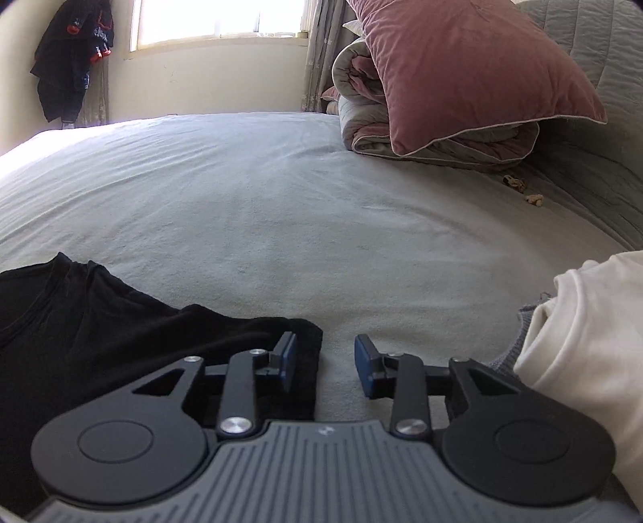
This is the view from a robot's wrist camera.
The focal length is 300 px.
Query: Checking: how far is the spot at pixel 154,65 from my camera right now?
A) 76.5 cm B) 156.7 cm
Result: B)
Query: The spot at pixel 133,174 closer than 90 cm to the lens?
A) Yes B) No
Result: A)
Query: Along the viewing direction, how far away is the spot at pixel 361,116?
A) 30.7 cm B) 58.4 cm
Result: B)
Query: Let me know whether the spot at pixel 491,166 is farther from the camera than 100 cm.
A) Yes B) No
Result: B)
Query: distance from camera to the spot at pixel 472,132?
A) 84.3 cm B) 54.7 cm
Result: B)
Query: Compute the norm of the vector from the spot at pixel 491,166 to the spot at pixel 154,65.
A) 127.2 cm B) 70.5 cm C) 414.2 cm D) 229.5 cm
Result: D)
